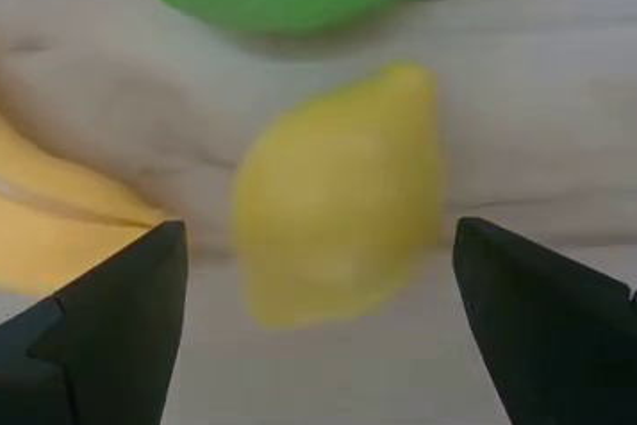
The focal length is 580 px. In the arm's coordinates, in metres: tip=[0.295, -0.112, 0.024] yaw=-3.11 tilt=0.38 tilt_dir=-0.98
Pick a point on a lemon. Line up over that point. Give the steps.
Lemon: pixel (341, 190)
Where the gripper would land: (326, 237)
Offset right in the image ≈ 0.003 m
Offset up in the image ≈ 0.010 m
Image right, in the arm's axes = (cos(yaw), sin(yaw)) = (cos(-3.11), sin(-3.11)) = (-1.000, -0.032)
Image up, in the arm's axes = (-sin(yaw), cos(yaw)) = (0.032, -1.000)
Move = offset right · image right + offset up · image up = 0.003 · (-1.000, -0.032) + 0.010 · (0.032, -1.000) = (-0.003, -0.010) m
Goal = tip + move = (0.295, -0.112) + (-0.003, -0.010) = (0.292, -0.122) m
Length of the move = √((-0.003)² + (-0.010)²) = 0.010 m
Lined up already (within 0.02 m)? 0.010 < 0.02, so yes
